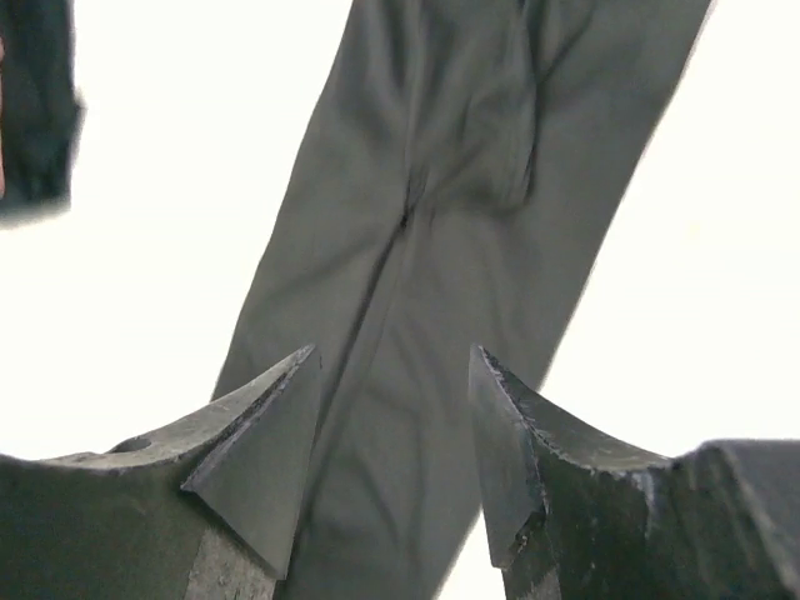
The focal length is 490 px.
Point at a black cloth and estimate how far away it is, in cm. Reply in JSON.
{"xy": [479, 131], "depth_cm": 31.2}
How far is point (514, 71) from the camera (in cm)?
30.4
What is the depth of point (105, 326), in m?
0.43
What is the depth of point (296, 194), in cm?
35.9
